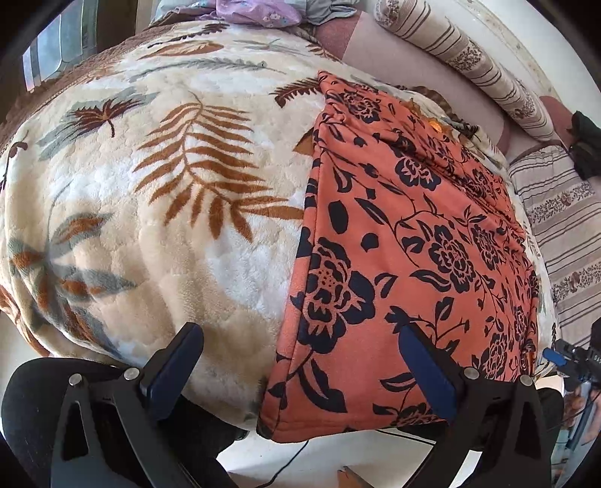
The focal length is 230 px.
Measured from the camera, is the cream leaf-print plush blanket at (x=150, y=188) farther than the spot at (x=468, y=287)? Return JSON.
=> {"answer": false}
The spot at (x=122, y=247) vs the spot at (x=374, y=317): is the first one nearer the camera? Return JSON.
=> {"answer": true}
Looking at this photo, what's the depth of the spot at (x=139, y=99)? I need it in inches. Return JSON.
=> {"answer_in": 6.5}
Measure the straight-line distance from the spot at (x=378, y=164) to the cream leaf-print plush blanket at (x=150, y=188). I need it in inches. Return JSON.
=> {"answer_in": 8.3}
Looking at this photo, what's the depth of the spot at (x=470, y=281)? I need it in inches. Return JSON.
=> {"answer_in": 7.3}
Range to the spot at (x=387, y=173)? I need it in inches. Return JSON.
=> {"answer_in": 8.6}
